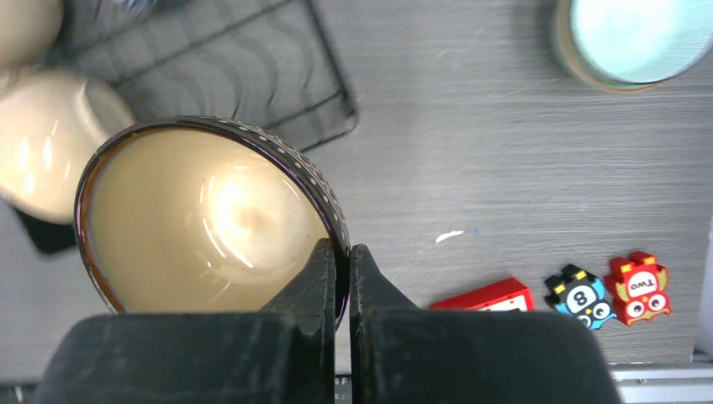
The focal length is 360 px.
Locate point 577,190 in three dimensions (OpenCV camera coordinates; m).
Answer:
(0.232, -0.017, 0.372)

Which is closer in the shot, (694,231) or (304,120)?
(304,120)

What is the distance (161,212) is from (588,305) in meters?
0.404

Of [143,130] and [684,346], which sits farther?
[684,346]

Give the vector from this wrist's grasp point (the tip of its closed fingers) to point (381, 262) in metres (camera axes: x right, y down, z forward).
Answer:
(0.033, 0.039, 0.229)

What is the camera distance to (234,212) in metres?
0.170

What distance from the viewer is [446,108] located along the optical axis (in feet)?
1.166

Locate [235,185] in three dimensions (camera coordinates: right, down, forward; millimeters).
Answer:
(-53, -10, 165)

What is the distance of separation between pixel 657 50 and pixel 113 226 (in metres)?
0.383

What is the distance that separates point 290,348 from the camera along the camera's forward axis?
0.037m

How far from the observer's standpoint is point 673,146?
0.368 metres

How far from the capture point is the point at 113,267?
157 mm

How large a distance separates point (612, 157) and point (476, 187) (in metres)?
0.144

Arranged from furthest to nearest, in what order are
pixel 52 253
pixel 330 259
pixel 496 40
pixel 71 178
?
1. pixel 496 40
2. pixel 52 253
3. pixel 71 178
4. pixel 330 259

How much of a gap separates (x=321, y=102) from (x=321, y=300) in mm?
284

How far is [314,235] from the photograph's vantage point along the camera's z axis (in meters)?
0.161

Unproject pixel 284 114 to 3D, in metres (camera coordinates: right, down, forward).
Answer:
(-0.064, -0.087, 0.343)

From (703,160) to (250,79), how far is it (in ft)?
1.518

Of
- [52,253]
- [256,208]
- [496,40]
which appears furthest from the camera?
[496,40]

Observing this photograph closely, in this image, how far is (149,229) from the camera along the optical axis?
162mm

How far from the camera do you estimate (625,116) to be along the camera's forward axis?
362 mm

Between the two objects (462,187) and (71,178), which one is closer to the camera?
(71,178)

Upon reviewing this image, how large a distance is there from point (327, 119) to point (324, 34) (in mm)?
79

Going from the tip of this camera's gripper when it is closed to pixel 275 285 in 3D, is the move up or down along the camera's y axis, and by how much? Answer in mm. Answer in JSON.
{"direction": "down", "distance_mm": 20}

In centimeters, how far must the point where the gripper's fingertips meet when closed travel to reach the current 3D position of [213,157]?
6.9

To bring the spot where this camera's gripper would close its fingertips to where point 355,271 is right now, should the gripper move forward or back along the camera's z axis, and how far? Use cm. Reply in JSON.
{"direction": "back", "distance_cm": 4.2}

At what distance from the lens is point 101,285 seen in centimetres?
15.6
